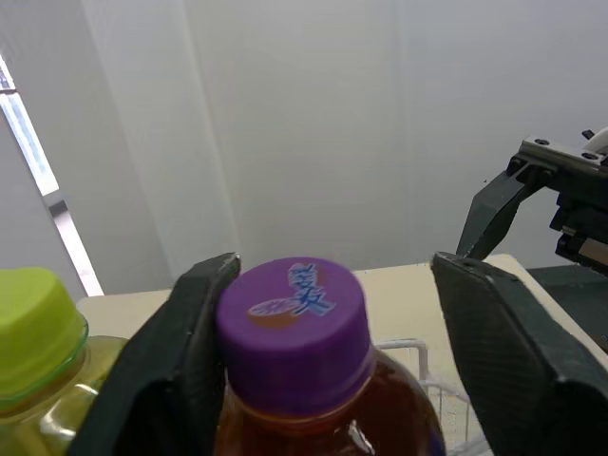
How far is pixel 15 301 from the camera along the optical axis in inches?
3.26

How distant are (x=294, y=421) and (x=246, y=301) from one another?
0.97 inches

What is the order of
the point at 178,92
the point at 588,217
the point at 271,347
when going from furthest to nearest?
the point at 178,92, the point at 588,217, the point at 271,347

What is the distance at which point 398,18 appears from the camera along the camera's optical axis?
770 millimetres

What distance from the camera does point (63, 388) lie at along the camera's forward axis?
90mm

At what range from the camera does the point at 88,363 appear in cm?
9.7

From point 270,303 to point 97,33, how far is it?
766 mm

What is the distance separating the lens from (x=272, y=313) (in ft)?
0.240

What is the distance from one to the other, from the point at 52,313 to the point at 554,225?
0.642ft

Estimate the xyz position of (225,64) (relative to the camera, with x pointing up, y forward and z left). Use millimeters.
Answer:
(356, 801, 174)

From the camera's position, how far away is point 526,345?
6.2cm

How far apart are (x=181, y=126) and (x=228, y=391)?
2.671 feet

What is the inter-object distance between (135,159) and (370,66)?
52.6 centimetres

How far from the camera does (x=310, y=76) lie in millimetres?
807

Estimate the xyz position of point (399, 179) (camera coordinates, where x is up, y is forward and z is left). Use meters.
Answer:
(0.119, 0.889, -0.220)

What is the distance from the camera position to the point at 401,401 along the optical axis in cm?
8.7

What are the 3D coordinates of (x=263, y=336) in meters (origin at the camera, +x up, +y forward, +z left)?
(-0.019, 0.067, 0.008)

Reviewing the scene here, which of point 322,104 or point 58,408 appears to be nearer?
point 58,408

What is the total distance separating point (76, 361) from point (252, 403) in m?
0.050

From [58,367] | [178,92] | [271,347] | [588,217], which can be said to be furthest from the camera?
[178,92]

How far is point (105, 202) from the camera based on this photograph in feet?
2.586

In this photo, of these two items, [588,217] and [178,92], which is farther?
[178,92]
